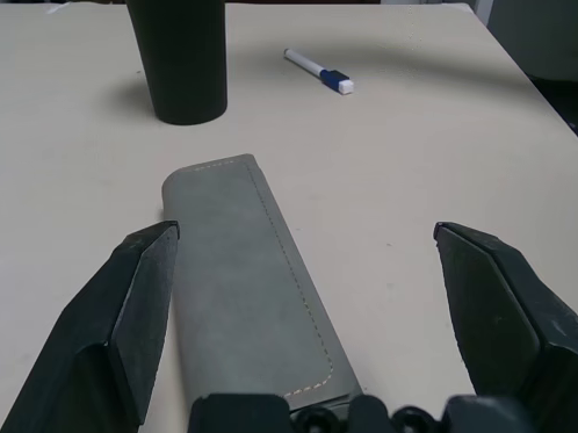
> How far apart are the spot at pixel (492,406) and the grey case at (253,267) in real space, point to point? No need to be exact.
roughly 136 mm
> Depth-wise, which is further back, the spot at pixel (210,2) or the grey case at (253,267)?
The spot at pixel (210,2) is the more distant one.
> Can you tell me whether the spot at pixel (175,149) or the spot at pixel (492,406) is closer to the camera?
It's the spot at pixel (492,406).
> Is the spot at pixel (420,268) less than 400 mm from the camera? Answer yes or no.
yes
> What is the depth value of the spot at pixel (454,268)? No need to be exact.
112 mm.
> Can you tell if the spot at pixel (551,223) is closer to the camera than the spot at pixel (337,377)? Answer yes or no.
no
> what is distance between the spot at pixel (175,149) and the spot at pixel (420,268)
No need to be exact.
Just about 191 mm.
